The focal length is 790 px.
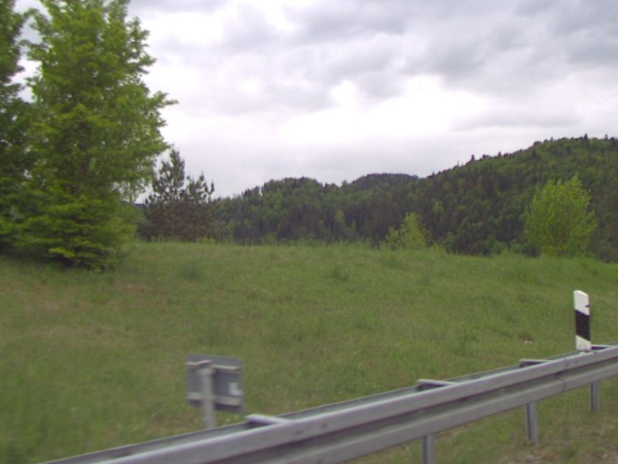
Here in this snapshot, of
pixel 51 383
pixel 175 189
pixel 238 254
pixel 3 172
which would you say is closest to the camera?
pixel 51 383

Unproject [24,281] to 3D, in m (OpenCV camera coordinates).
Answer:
(-4.95, 0.82, 13.23)

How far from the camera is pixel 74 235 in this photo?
14.7m

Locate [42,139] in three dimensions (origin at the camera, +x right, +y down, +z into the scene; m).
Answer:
(-5.43, -1.80, 15.65)

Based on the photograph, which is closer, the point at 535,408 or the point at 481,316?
the point at 535,408

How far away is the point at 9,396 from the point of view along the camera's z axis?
23.5 ft

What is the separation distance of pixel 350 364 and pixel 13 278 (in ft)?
19.8

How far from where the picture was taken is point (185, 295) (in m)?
14.5

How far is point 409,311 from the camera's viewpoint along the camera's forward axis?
17431 mm

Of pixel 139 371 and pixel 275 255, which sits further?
pixel 275 255

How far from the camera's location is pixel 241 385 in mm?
9232

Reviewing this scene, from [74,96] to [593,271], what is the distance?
88.4ft

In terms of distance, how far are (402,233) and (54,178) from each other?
73.9 feet

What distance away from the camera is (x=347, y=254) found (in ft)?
77.5

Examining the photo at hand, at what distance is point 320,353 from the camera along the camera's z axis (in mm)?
12117

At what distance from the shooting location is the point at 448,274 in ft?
79.9

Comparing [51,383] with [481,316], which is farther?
[481,316]

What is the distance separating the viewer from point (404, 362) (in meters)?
11.1

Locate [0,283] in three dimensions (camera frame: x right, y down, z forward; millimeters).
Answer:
(-5145, 822, 12669)

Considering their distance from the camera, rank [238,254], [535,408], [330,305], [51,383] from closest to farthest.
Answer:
1. [51,383]
2. [535,408]
3. [330,305]
4. [238,254]

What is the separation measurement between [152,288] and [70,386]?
642 cm

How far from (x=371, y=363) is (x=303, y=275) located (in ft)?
21.6

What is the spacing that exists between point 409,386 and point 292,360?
166cm
